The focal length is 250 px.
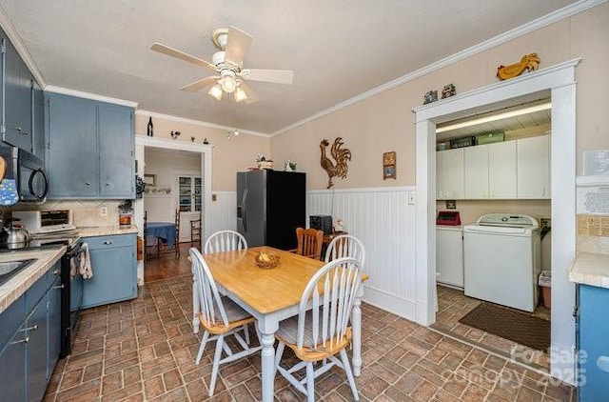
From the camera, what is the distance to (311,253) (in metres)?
2.87

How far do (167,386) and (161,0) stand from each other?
2.51 metres

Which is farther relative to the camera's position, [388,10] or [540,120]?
[540,120]

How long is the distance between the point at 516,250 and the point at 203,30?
3.77 metres

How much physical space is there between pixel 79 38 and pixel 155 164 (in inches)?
207

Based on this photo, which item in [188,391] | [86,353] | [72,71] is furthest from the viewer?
[72,71]

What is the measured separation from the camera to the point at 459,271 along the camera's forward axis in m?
3.44

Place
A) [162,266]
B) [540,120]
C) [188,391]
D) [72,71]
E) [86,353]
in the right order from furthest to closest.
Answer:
[162,266] > [540,120] > [72,71] > [86,353] > [188,391]

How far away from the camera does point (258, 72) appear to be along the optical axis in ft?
5.82

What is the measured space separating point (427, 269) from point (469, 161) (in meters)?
2.07

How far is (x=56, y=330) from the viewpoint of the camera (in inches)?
72.2

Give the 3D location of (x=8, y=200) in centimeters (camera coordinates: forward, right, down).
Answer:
(163, -190, 0)

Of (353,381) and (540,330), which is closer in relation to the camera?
(353,381)

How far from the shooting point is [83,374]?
1.82m

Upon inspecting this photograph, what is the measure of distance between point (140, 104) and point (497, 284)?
16.5 feet

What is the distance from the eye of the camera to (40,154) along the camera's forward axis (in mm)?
2719

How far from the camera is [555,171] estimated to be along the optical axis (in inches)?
69.9

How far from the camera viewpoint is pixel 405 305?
2.70 metres

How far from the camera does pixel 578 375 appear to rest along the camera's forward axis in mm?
1304

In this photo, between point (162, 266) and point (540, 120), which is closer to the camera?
point (540, 120)

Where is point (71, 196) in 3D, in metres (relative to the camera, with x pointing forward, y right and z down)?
(2.98, -2.73, -0.05)

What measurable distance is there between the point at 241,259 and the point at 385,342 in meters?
1.46

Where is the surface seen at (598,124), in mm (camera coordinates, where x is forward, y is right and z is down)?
(1640, 1894, -494)
